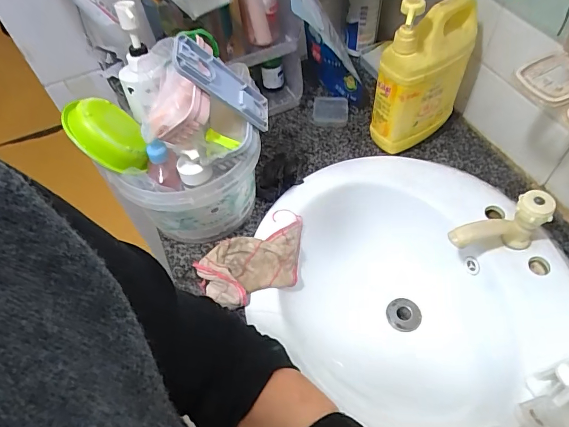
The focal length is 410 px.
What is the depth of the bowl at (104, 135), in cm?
56.2
